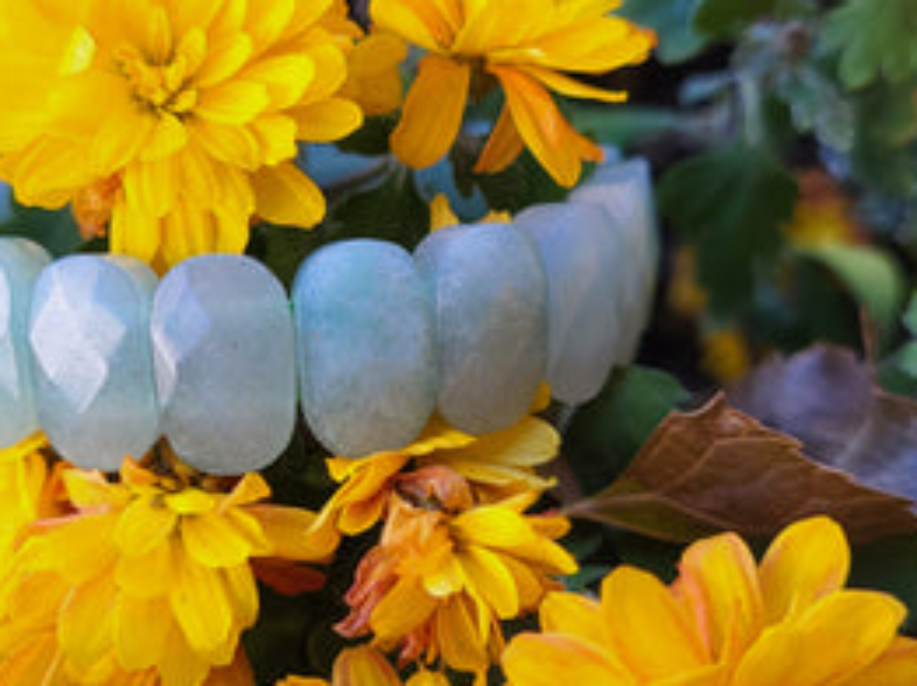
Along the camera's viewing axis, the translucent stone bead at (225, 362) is 0.19 m out.
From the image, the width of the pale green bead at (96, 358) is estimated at 0.01 m.
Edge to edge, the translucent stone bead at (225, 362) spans 0.01 m.
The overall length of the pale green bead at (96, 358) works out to 0.02 m.
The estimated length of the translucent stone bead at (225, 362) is 0.02 m.
